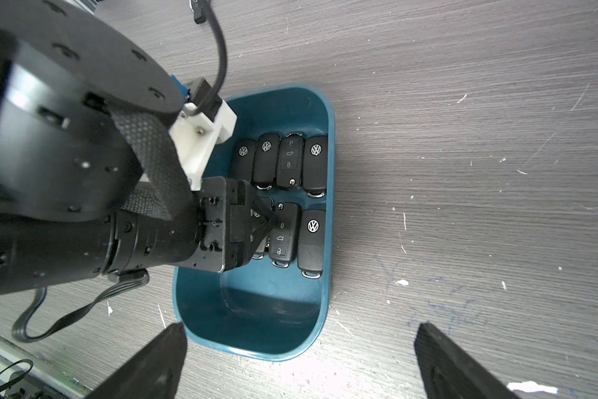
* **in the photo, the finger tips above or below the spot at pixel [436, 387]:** above
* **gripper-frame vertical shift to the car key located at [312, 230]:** down: 5 cm
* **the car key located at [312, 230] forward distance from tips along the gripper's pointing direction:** 15 cm
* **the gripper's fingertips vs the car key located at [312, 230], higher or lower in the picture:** lower
